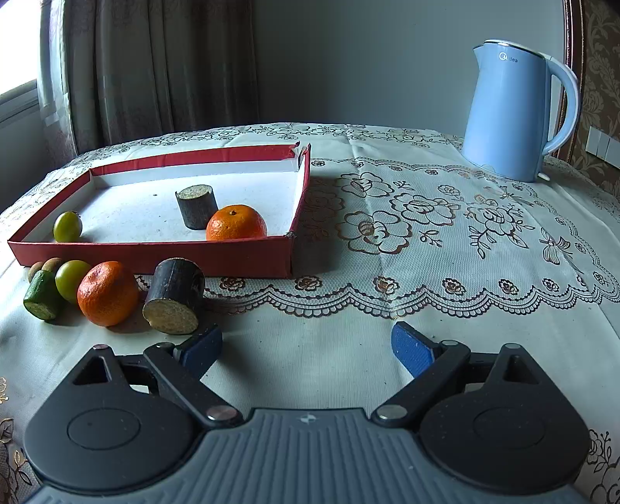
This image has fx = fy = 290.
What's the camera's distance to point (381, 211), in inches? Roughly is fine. 10 in
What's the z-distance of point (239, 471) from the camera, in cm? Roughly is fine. 4 cm
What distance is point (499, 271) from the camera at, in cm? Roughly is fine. 20 cm
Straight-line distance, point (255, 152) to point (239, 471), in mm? 329 mm
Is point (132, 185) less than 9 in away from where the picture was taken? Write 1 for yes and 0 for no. 0
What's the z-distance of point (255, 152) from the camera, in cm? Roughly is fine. 32 cm
